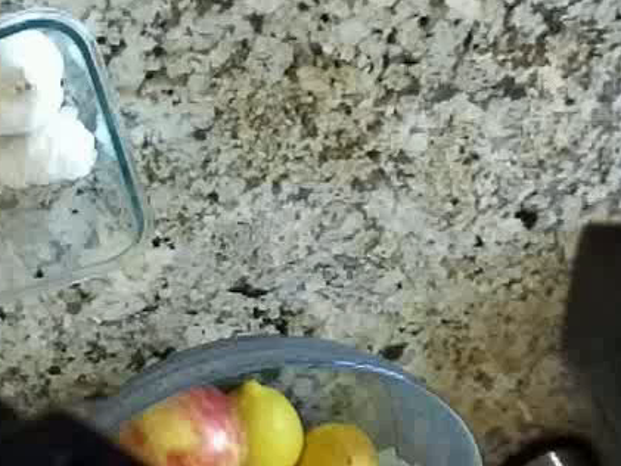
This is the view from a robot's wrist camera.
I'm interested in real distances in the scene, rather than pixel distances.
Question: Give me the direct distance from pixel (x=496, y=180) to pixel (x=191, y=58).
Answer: approximately 8.9 inches

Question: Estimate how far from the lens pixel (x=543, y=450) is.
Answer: approximately 35.5 inches

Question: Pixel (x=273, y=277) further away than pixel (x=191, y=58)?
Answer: yes

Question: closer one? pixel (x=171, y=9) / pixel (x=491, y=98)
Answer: pixel (x=171, y=9)

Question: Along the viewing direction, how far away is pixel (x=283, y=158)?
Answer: approximately 26.2 inches

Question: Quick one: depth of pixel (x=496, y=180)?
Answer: approximately 28.6 inches

